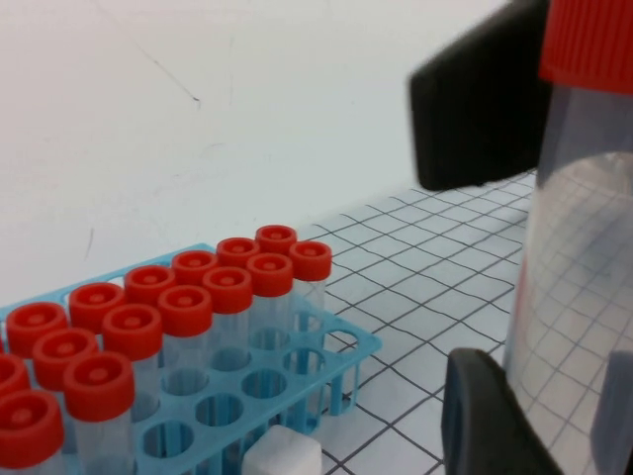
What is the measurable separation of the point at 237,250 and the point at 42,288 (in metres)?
0.197

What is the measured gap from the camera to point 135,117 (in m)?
0.532

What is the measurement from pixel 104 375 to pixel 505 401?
0.227m

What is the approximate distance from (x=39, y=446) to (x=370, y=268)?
470mm

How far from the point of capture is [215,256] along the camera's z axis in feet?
1.364

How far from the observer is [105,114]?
0.510 meters

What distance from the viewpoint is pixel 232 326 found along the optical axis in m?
0.377

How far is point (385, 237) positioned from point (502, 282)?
0.562 ft

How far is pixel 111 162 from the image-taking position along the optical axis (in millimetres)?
529

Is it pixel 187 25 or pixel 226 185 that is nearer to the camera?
pixel 187 25

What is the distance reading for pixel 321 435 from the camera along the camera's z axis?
41.4 cm

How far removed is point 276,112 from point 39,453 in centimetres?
47.2

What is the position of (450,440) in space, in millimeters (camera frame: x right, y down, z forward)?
(23, 34, 106)

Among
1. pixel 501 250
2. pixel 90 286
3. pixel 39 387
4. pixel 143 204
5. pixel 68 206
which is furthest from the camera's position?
pixel 501 250

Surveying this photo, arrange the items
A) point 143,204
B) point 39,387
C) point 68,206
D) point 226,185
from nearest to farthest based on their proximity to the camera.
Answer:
point 39,387 < point 68,206 < point 143,204 < point 226,185

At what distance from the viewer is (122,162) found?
536 millimetres

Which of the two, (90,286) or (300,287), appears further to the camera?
(300,287)

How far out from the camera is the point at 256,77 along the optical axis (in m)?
0.619

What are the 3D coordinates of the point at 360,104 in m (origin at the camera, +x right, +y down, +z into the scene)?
(0.052, -0.176, 0.761)

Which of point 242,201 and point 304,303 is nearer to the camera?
point 304,303

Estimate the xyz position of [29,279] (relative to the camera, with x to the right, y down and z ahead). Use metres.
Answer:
(-0.242, 0.030, 0.506)

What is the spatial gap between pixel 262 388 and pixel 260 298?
5.8cm

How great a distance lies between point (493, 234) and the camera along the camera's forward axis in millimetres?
808
